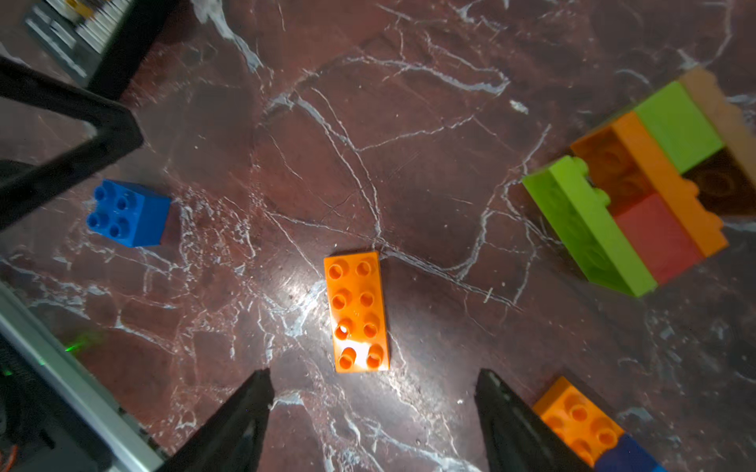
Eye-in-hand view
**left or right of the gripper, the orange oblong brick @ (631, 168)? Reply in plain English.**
To reach the orange oblong brick @ (631, 168), the hand has to go right.

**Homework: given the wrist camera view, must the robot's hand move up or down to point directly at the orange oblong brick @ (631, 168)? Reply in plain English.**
For pointing at the orange oblong brick @ (631, 168), the required shift in the wrist image is up.

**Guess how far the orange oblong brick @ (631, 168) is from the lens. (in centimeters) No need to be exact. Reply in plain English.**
The depth of the orange oblong brick @ (631, 168) is 12 centimeters.

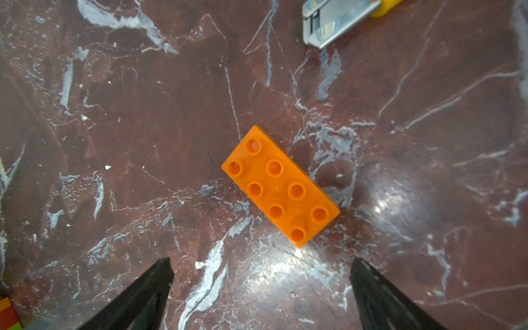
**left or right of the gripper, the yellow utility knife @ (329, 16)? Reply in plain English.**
To reach the yellow utility knife @ (329, 16), the hand has to go right.

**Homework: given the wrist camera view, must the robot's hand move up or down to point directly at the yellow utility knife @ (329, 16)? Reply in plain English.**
For pointing at the yellow utility knife @ (329, 16), the required shift in the wrist image is up.

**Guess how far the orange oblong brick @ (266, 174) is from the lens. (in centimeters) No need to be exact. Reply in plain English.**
The depth of the orange oblong brick @ (266, 174) is 10 centimeters.

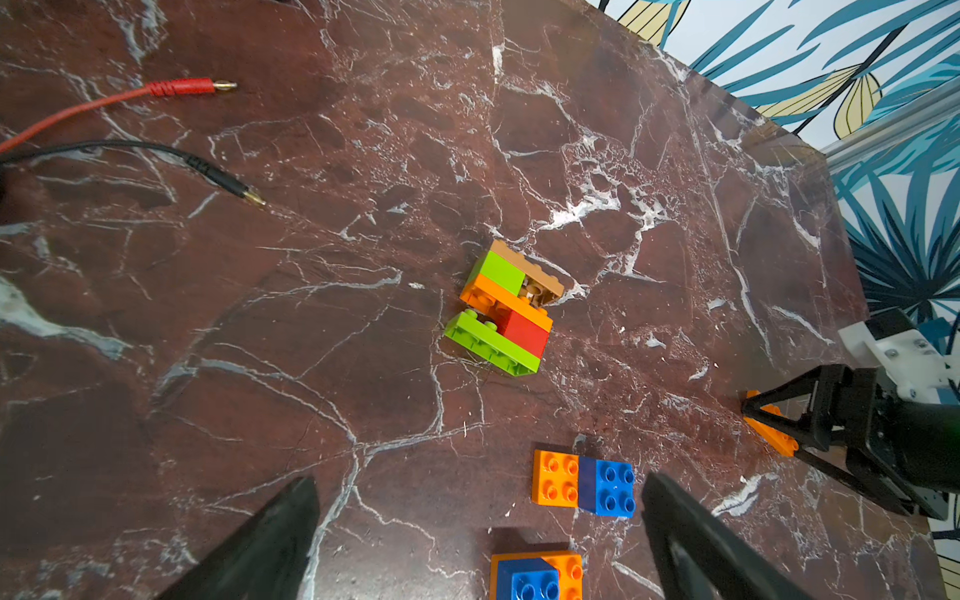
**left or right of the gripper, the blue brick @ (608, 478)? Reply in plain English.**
To reach the blue brick @ (608, 478), the hand has to go right.

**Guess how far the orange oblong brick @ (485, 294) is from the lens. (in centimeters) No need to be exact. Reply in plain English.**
The depth of the orange oblong brick @ (485, 294) is 24 centimeters.

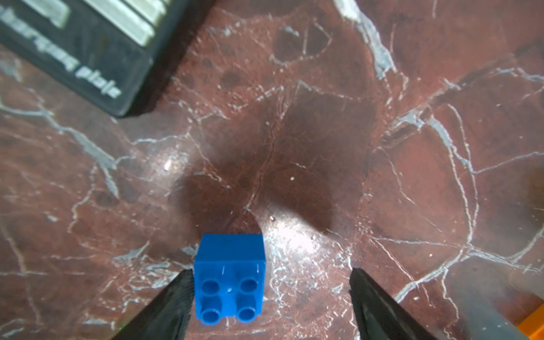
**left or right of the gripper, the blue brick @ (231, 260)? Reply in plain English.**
To reach the blue brick @ (231, 260), the hand has to go left.

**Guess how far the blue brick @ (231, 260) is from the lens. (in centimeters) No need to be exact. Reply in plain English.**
The depth of the blue brick @ (231, 260) is 8 centimeters.

